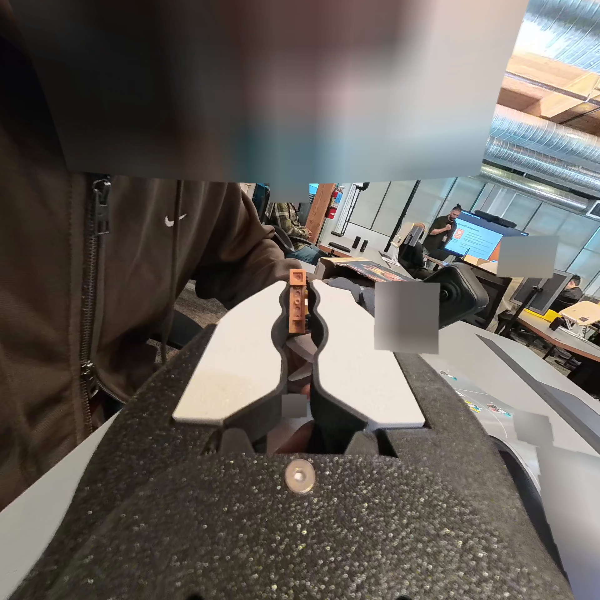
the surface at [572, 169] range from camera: 388.5 cm
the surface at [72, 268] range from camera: 16.4 cm
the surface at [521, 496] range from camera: 24.4 cm
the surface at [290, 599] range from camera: 3.7 cm
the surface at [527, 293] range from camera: 179.9 cm
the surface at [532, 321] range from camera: 220.6 cm
